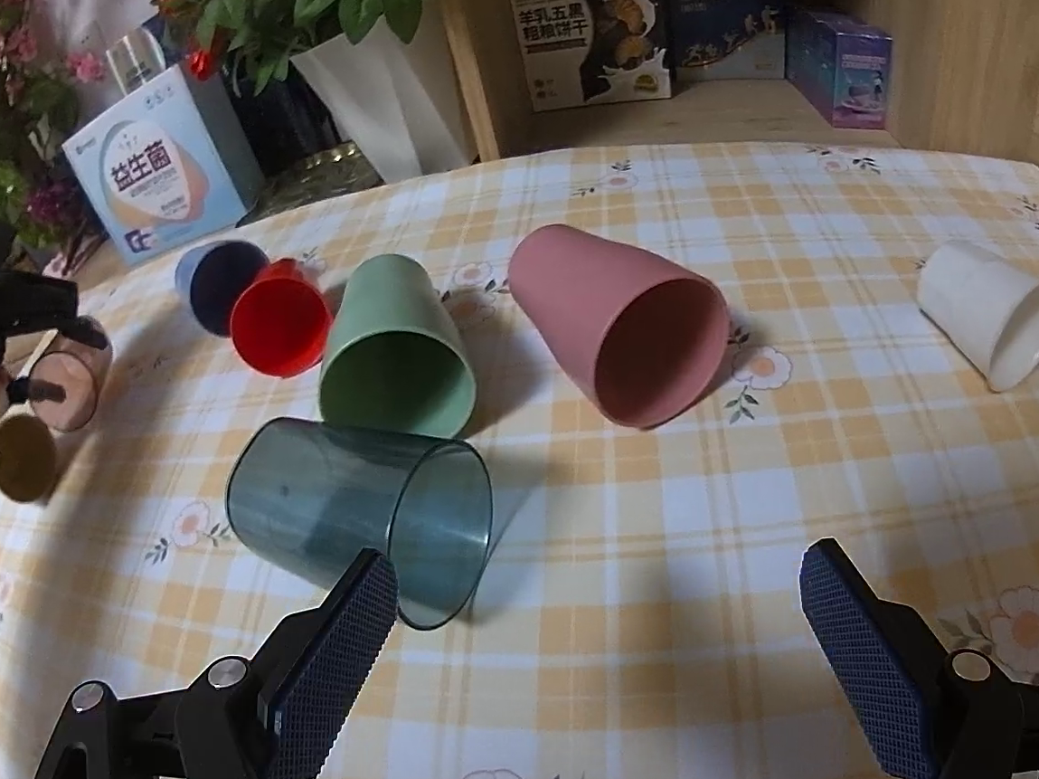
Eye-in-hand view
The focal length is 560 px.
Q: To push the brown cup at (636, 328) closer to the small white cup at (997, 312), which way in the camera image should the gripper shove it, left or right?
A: right
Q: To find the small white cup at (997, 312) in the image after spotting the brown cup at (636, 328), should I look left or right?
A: right
